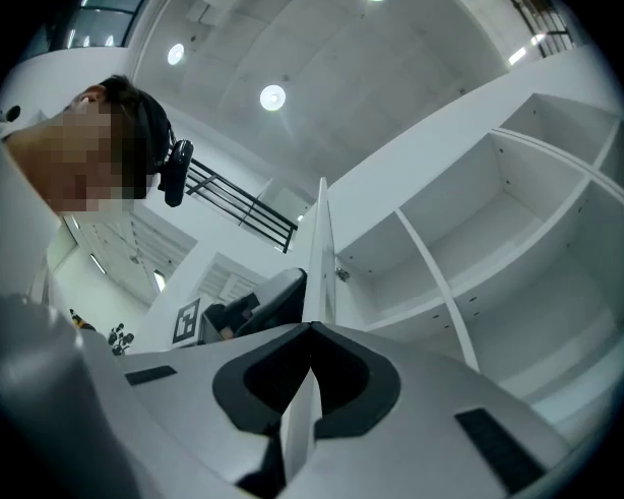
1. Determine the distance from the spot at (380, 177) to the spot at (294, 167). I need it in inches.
~147.3 inches
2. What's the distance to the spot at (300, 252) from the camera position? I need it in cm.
173.8 centimeters or so.
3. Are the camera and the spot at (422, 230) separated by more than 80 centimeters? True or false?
false
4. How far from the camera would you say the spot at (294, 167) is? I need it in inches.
Roughly 165.5 inches.
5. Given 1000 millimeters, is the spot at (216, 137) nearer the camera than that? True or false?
false
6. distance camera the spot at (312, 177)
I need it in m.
Maybe 4.405 meters.
